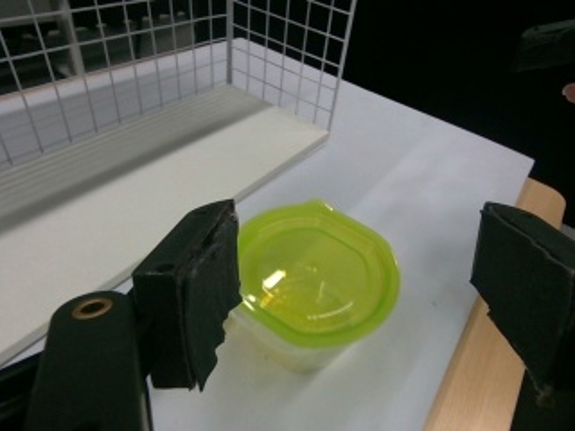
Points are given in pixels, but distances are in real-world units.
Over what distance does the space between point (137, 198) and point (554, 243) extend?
0.312m

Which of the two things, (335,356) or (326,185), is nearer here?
(335,356)

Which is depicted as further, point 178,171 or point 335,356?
point 178,171

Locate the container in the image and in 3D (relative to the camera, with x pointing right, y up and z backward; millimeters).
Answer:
[317, 273], at (19, -37, -245)

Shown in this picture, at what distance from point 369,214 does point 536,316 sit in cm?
30.2

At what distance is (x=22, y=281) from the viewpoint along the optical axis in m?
0.261

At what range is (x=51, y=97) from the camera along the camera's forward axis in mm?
429

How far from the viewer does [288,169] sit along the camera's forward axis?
1.335ft

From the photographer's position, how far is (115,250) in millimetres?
288

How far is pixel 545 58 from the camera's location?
221mm

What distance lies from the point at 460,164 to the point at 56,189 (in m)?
0.418

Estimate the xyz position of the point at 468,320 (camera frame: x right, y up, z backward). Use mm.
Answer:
(149, -87, -309)

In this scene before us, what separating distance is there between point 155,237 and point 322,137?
22.2 centimetres

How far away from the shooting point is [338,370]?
0.252 meters

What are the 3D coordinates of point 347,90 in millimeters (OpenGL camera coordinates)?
(90, 185, -572)

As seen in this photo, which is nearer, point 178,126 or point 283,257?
point 283,257

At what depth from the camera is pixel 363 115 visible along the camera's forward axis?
520 millimetres

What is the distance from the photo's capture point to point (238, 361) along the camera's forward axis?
25.0 centimetres
